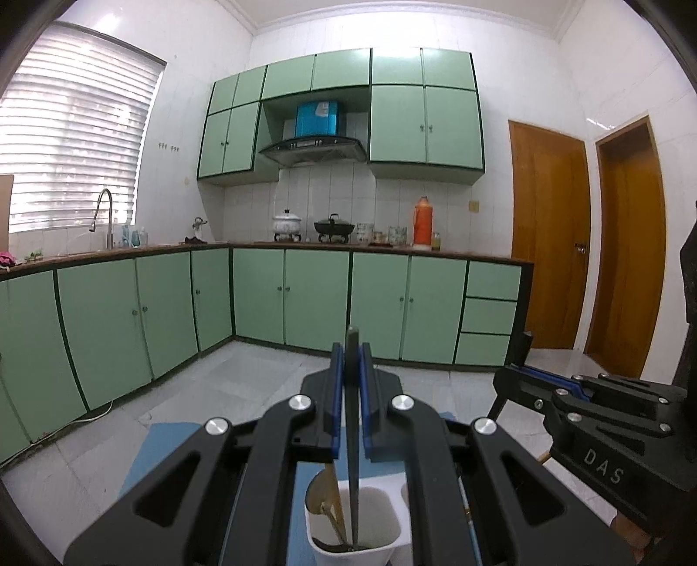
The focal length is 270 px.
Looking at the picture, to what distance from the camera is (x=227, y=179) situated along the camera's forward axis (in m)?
2.085

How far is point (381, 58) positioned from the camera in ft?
4.812

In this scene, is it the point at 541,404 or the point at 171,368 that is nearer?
the point at 541,404

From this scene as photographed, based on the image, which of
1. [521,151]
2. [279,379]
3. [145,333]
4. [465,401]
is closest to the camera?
[145,333]

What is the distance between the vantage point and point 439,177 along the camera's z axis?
182.6 centimetres

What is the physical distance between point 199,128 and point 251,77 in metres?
0.658

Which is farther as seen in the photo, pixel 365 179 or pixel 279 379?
pixel 365 179

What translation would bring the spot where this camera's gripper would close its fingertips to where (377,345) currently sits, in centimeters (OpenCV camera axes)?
(18.0, 35.6, 161.2)

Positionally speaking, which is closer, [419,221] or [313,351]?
[419,221]

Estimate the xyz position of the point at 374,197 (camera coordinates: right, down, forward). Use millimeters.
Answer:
(206, -731, 2115)

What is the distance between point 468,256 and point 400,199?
825 mm

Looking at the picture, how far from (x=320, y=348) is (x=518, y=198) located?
6.549ft

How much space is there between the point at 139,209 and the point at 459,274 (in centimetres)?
225.7

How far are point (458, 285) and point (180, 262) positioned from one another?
170.3 centimetres

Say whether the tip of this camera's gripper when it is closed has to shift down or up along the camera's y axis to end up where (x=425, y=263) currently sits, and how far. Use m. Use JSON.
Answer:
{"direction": "up", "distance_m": 0.173}

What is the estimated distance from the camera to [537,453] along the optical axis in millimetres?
801

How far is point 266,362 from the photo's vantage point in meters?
1.706

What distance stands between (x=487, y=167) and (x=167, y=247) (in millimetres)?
2395

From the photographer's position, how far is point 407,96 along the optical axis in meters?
1.498

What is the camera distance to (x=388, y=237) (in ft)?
5.722

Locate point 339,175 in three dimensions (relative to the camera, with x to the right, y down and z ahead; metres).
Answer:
(-0.087, -0.944, 2.152)

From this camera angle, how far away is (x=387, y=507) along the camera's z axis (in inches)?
6.55

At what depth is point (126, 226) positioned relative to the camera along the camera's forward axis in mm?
1343

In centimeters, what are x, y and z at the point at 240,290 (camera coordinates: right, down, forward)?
(-83.4, 3.5, 192.6)

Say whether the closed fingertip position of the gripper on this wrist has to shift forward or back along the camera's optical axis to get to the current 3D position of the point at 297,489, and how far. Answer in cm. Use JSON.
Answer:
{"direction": "forward", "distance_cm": 15.2}

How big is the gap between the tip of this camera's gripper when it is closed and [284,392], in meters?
1.398

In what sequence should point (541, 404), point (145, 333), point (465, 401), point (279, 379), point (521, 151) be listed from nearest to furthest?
point (541, 404) → point (145, 333) → point (465, 401) → point (279, 379) → point (521, 151)
